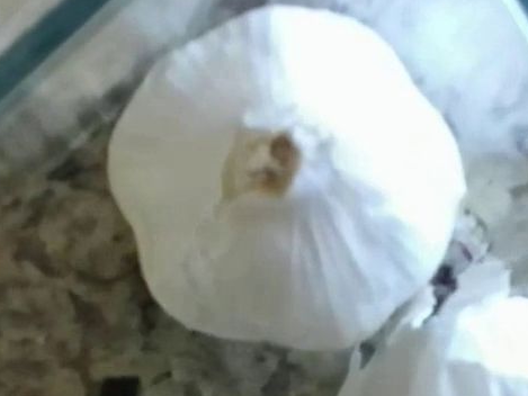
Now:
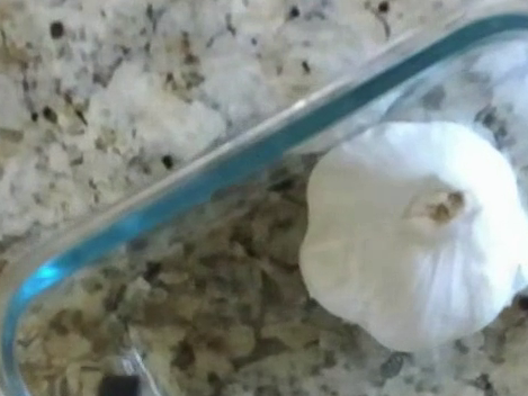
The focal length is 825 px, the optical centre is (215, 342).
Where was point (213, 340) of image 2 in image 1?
[28, 395]
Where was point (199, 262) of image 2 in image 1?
out of view
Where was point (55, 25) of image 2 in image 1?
out of view
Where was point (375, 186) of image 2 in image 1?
[160, 159]
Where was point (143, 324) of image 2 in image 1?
out of view
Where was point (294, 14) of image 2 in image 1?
out of view
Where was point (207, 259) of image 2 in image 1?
out of view
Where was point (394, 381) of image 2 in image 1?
out of view
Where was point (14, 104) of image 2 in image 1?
out of view
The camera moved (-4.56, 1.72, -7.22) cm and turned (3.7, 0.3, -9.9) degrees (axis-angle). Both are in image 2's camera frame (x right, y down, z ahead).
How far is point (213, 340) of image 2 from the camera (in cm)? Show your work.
Same point in image 1: (28, 395)
Lens distortion: small
Without the rotation = (28, 395) rotated by (-3.7, -0.3, 9.9) degrees = (12, 415)
Disparity in x = 12 - 213 = -201 px
Pixels from centre = 12 - 215 = -203 px
Depth = (focal length * move right - pixels from centre * move ahead) / disparity = (825 * (-4.56) - (-203) * (-7.22)) / (-201) = (-3762 - 1465.66) / (-201) = -5227.66 / (-201) = 26.0 cm
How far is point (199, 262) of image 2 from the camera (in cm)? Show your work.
Same point in image 1: out of view, so can't triangulate
Depth by eye ~ 25.3 cm
